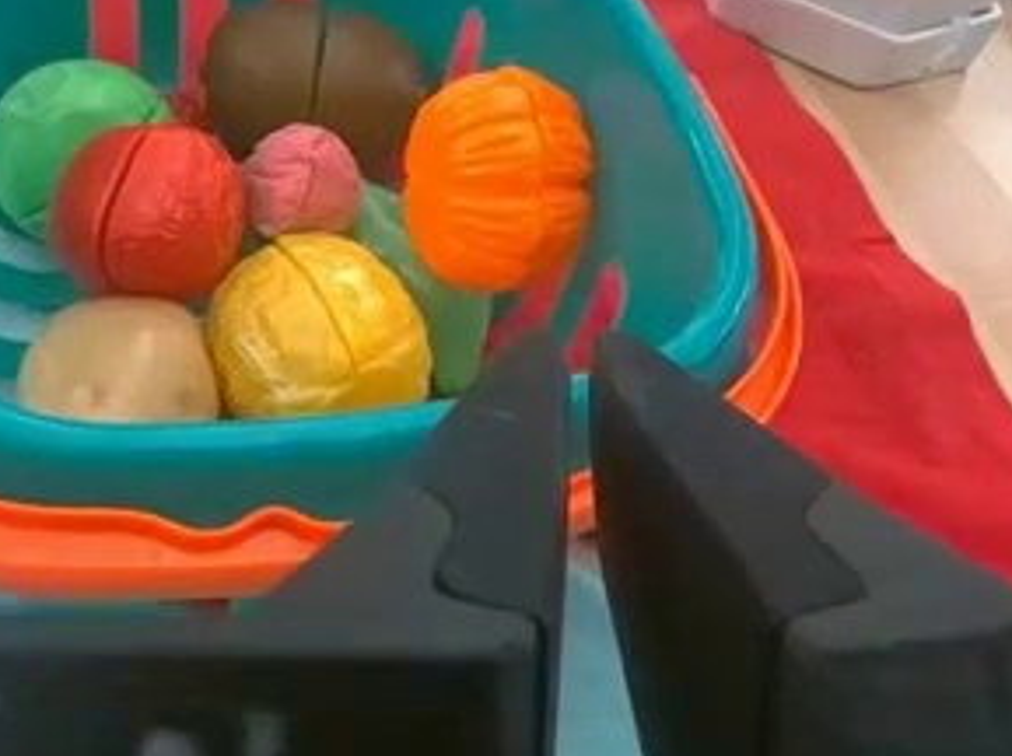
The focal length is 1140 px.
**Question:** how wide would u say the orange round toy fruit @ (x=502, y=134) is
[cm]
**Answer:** 4.2cm

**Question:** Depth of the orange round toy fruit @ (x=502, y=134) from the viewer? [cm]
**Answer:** 25.3cm

